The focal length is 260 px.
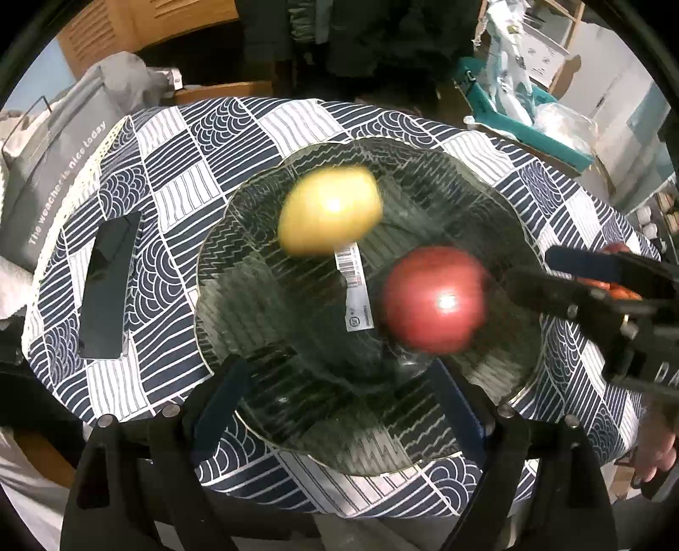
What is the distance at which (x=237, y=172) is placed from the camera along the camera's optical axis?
22.9cm

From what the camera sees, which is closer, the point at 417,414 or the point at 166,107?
the point at 417,414

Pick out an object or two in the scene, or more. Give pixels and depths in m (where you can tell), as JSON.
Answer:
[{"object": "grey bag", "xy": [46, 169]}, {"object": "red apple", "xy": [434, 305], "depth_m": 0.136}, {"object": "dark glass bowl", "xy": [221, 263]}, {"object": "yellow-green pear", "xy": [331, 209]}]

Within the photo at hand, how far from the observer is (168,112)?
0.246m

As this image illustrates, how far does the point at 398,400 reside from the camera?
17.2 cm

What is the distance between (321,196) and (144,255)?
187 millimetres

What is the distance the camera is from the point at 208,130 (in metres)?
0.247

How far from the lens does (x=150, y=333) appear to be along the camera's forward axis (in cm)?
18.0

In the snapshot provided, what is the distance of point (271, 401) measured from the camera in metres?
0.168

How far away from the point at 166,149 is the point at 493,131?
1.742 ft

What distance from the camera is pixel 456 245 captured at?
211 mm

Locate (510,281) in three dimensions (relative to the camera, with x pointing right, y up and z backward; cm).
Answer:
(8.2, 0.2, -10.4)

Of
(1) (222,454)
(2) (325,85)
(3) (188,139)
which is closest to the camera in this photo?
(1) (222,454)

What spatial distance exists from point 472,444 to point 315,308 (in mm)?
151

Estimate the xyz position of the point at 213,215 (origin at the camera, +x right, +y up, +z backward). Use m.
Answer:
(-0.117, 0.066, -0.218)

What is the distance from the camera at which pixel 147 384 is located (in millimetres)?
157

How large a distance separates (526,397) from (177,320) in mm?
294

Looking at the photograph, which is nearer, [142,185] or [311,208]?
[311,208]
